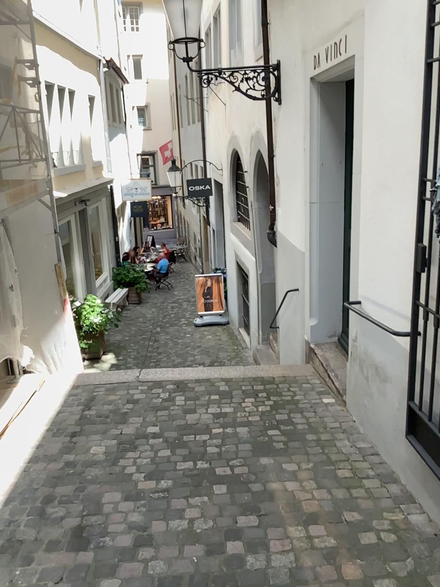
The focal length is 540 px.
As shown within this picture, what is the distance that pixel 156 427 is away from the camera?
3812 millimetres

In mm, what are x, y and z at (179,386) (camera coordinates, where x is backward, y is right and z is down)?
(-4692, -350, 801)

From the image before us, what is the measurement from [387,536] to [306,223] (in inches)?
120

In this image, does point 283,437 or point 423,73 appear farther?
point 283,437

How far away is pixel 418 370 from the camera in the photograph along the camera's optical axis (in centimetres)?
253

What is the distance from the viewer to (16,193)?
4.93 meters

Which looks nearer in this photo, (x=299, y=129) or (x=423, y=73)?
(x=423, y=73)

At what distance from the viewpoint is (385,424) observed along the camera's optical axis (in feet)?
10.1

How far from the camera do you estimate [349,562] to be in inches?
89.3

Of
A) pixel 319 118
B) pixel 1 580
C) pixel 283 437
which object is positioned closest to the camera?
pixel 1 580

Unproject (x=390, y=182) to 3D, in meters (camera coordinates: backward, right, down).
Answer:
(-2.82, 0.89, -0.58)

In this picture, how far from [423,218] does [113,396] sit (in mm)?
3041

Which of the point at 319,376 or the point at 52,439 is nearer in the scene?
the point at 52,439

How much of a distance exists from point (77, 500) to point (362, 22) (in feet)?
10.1

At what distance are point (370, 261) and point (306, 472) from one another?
1.28 m

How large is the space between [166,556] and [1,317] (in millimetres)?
2791

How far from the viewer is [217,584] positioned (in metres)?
2.16

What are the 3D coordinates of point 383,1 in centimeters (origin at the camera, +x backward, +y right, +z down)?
(-279, 84, -150)

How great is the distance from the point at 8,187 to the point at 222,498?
11.0ft

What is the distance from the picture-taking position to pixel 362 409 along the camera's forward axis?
3624 mm

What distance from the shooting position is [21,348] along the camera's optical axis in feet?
15.2

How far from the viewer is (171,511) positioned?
107 inches

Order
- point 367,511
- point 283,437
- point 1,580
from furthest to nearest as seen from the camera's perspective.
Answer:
point 283,437, point 367,511, point 1,580
